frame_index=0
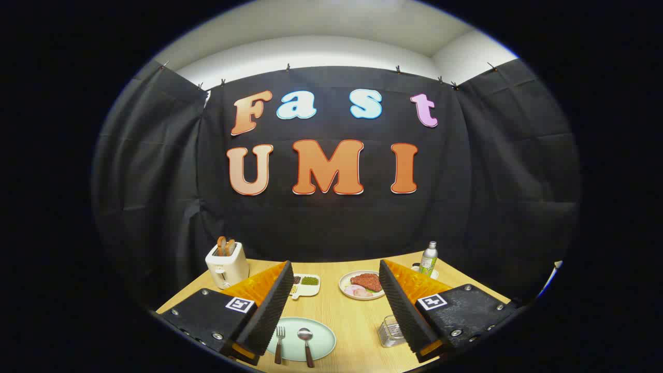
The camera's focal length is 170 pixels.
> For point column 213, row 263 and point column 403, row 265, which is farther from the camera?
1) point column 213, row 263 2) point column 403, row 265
2) point column 403, row 265
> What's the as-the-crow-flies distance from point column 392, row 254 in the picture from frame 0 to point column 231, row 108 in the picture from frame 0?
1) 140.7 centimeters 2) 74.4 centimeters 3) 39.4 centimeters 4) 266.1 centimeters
1) 140.7 centimeters
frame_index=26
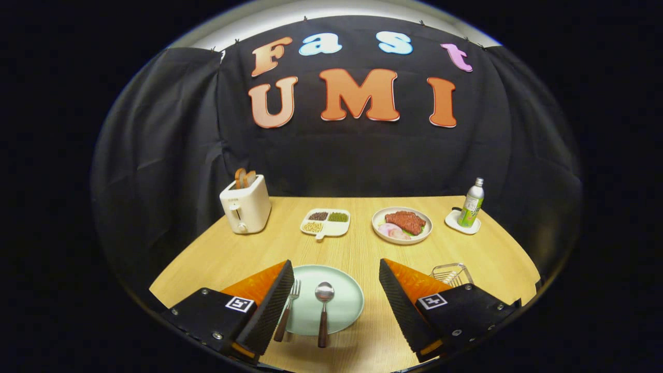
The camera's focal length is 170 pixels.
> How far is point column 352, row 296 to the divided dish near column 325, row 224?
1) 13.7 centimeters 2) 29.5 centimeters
2) 29.5 centimeters
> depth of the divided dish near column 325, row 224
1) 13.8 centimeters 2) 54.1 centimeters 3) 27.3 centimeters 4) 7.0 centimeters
2) 54.1 centimeters
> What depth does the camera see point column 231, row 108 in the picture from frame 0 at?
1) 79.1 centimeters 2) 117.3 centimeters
1) 79.1 centimeters
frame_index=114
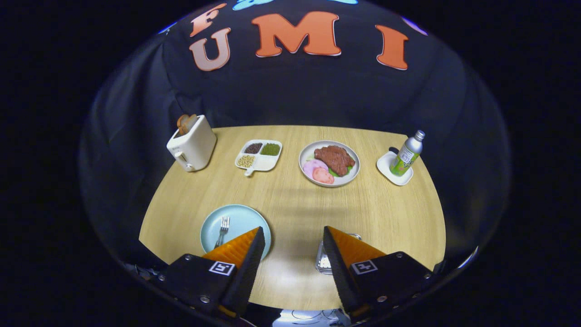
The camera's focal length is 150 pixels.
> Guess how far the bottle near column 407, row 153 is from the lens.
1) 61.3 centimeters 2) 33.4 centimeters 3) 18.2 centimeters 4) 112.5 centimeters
2) 33.4 centimeters
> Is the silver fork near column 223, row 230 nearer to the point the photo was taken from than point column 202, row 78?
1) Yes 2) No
1) Yes
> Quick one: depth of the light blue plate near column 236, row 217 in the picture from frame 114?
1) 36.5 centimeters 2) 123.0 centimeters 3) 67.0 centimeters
1) 36.5 centimeters
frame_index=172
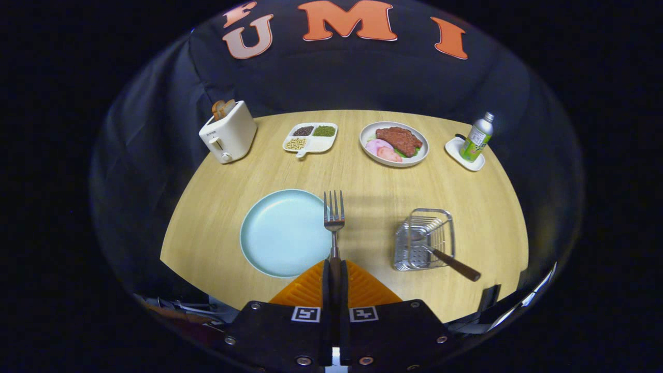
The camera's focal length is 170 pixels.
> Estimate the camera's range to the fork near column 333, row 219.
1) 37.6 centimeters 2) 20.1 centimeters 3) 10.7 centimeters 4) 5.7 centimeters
2) 20.1 centimeters
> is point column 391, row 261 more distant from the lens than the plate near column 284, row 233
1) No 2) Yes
1) No
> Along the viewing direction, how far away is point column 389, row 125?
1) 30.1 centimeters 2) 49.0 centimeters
2) 49.0 centimeters
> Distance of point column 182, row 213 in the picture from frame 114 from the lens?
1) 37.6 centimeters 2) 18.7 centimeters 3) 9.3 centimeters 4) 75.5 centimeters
1) 37.6 centimeters
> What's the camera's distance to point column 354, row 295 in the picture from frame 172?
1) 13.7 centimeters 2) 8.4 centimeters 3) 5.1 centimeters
2) 8.4 centimeters
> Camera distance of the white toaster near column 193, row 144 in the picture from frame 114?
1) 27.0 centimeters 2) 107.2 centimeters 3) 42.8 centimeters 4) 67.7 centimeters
3) 42.8 centimeters
